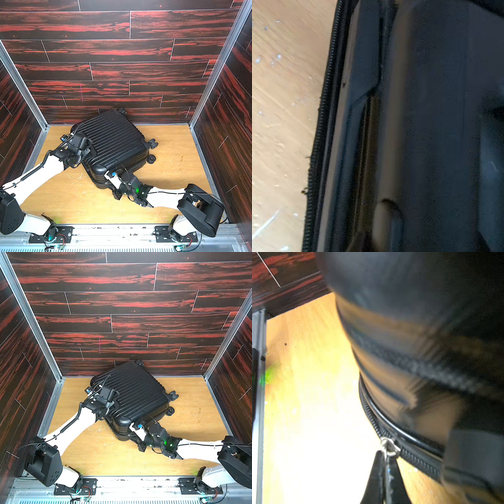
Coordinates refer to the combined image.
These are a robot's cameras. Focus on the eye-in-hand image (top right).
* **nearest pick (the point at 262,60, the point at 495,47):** The point at 495,47.
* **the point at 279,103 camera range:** 26.1 cm.
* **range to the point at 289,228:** 25.9 cm.
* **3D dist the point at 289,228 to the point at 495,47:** 23.8 cm.
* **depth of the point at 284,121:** 26.1 cm.
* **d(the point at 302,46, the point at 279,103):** 5.7 cm.
